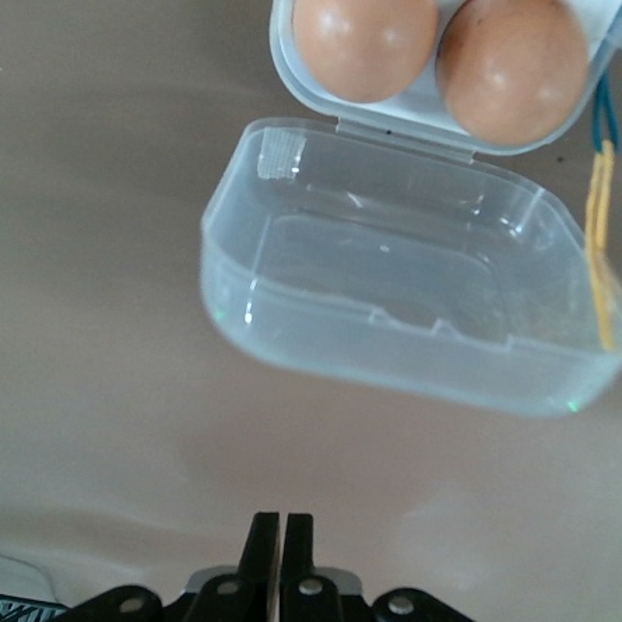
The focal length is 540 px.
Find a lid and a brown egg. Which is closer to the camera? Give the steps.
Lid: at (372, 257), depth ≈ 21.1 cm
Brown egg: at (365, 49), depth ≈ 14.6 cm
Depths: 14.6 < 21.1
Closer to the camera: brown egg
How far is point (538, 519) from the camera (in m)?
0.422
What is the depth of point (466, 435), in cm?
35.1
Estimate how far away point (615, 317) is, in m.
0.184
